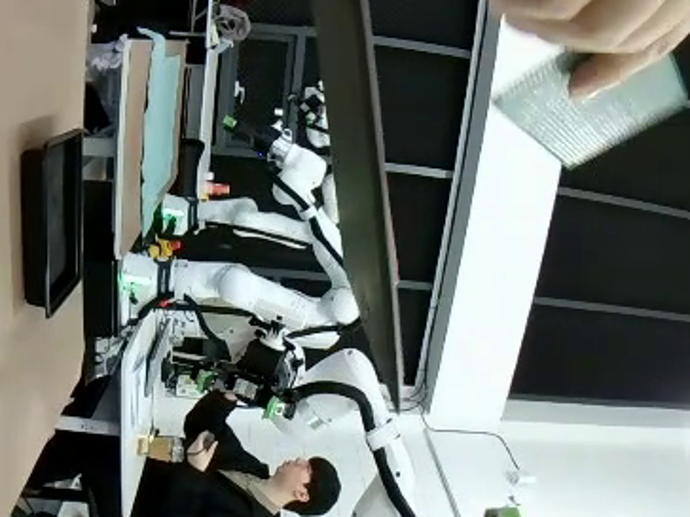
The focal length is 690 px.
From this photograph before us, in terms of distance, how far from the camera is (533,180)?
16.046ft

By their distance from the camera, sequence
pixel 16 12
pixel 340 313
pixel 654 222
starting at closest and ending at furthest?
1. pixel 16 12
2. pixel 340 313
3. pixel 654 222

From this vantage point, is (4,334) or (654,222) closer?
(4,334)

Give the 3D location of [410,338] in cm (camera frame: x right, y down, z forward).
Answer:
(54.2, 64.8, 561.3)

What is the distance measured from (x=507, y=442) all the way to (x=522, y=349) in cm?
78.5

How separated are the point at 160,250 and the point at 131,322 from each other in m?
0.365

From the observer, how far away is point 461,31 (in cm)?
478.7

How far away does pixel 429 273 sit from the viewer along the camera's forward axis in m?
5.403

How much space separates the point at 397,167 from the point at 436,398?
185.9cm

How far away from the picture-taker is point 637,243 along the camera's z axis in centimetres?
536.9

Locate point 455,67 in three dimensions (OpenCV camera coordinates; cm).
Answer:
(81.6, -140.6, 487.1)

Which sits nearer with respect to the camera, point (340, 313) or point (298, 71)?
point (340, 313)

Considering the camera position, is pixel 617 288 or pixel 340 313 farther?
pixel 617 288

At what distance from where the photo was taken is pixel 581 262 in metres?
5.372

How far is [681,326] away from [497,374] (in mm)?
1859

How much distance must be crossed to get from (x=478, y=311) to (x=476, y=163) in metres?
1.139

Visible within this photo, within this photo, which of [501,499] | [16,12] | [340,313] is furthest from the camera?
[501,499]

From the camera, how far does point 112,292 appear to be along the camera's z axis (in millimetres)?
1820

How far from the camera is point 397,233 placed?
5.274 metres

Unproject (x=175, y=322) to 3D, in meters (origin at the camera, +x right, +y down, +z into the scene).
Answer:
(-0.700, 0.261, 2.772)

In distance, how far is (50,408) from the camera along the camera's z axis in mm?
787

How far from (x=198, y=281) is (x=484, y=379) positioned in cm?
384.7

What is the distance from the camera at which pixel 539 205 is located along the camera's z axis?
4.960 metres
